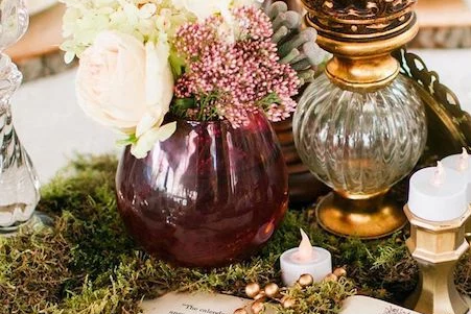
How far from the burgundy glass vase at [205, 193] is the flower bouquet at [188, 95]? 6.1 cm
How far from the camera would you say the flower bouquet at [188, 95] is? 84.2 cm
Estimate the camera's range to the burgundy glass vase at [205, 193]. 87.1 cm
